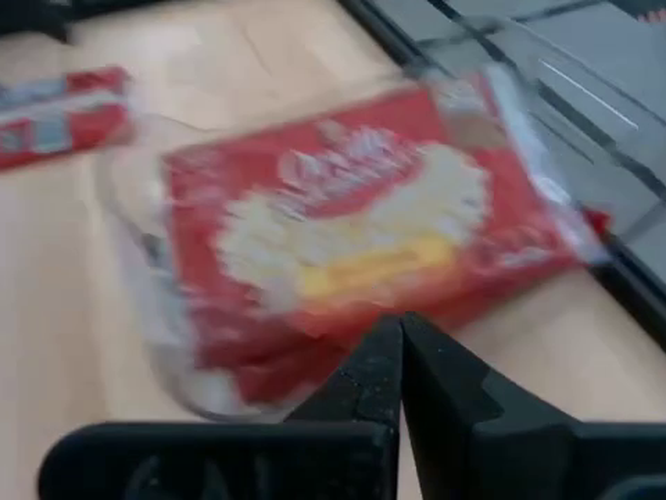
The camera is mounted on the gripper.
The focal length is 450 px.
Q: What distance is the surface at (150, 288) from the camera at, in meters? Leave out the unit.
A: 0.290
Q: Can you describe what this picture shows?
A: A blurry close view of a red food packet in a clear container on a light wooden surface, with part of another red packet to the left and a black gripper in front.
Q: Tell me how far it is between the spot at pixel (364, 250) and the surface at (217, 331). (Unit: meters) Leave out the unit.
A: 0.066
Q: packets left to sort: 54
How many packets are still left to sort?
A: 54 packets
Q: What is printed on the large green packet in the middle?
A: The large packet in the middle is red, not green, and it shows a picture of pale, yellowish food.
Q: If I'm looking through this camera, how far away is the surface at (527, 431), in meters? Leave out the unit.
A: 0.045
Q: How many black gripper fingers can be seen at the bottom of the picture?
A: Two
